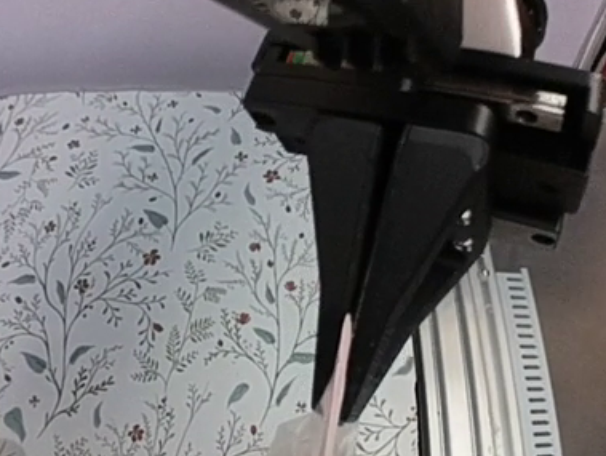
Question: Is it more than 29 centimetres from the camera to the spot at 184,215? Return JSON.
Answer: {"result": true}

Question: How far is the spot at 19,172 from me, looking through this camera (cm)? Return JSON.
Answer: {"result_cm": 59.2}

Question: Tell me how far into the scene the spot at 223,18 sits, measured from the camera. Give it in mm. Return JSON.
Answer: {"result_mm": 674}

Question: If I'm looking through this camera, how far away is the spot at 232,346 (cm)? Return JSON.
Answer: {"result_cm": 47.5}

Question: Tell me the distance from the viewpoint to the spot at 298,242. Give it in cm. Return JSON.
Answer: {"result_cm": 54.9}

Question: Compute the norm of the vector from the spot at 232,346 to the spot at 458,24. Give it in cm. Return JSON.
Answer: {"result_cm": 41.5}

